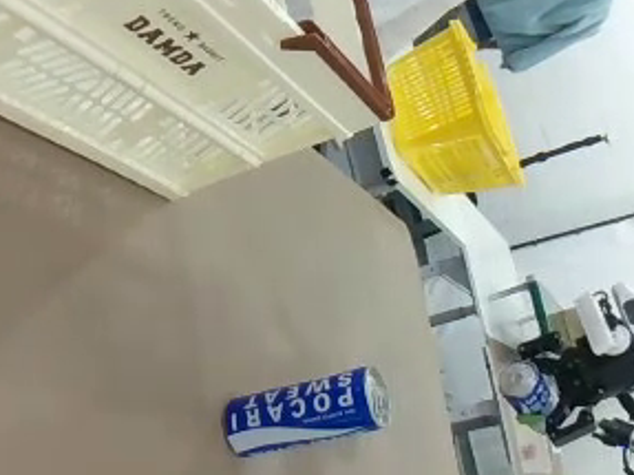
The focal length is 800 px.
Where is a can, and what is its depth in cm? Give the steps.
Position in the image: (343, 405)
Edges: (227, 428), (387, 394)
Apparent span = √((387 - 227)² + (428 - 394)²) = 164 px
Real span ≈ 13.6 cm
Distance from the camera = focal length × real span / apparent span = 800 × 13.6 / 164 = 66.3 cm
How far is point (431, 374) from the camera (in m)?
1.279
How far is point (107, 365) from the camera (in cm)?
54.8
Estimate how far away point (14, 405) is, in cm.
45.7
